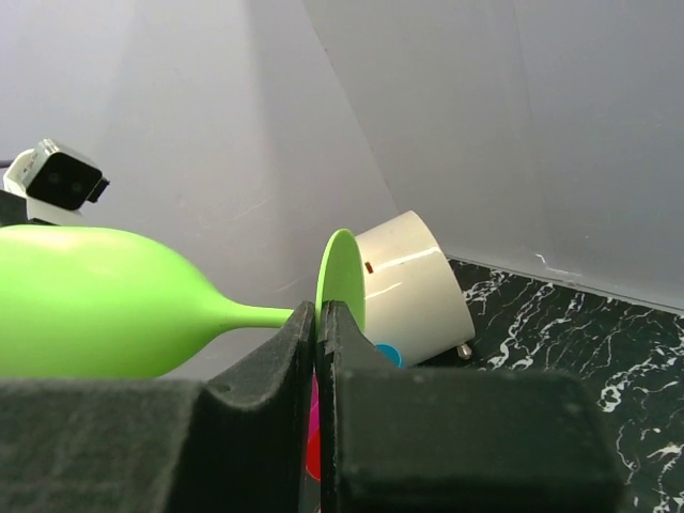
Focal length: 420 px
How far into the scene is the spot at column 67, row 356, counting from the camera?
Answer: 159 millimetres
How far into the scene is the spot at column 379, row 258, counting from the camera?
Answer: 636 millimetres
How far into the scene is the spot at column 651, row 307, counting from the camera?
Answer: 641 millimetres
